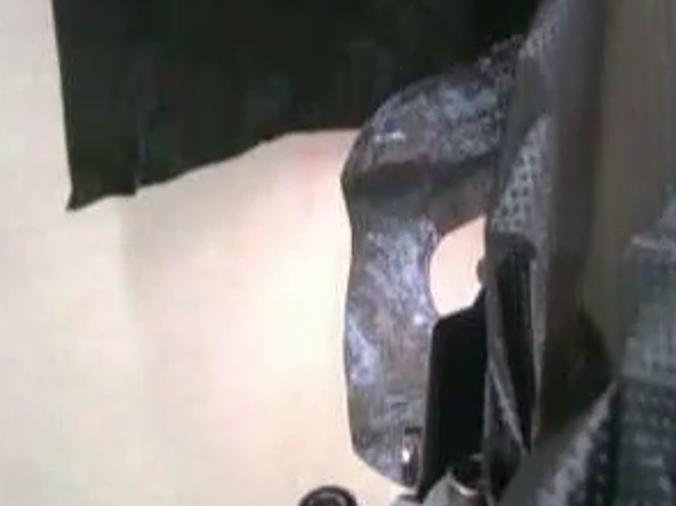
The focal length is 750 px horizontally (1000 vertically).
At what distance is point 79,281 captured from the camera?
41.4 centimetres

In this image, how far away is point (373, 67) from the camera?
1.220 ft

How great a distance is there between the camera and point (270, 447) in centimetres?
49.2

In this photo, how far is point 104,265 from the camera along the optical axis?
41.3cm

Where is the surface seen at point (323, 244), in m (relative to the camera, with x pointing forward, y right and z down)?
(0.433, -0.007, -0.003)

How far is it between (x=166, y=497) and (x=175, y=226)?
151mm

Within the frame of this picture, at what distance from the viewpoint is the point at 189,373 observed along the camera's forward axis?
0.453m

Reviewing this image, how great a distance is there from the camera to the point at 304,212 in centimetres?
42.2

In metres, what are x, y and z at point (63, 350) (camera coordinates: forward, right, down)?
(0.430, -0.144, 0.040)

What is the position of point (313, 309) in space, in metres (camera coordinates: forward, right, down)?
(0.451, -0.012, 0.026)

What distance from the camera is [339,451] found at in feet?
1.659

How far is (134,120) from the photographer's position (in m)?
0.315

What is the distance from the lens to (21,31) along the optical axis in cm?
35.5

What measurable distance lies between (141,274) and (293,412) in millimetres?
118
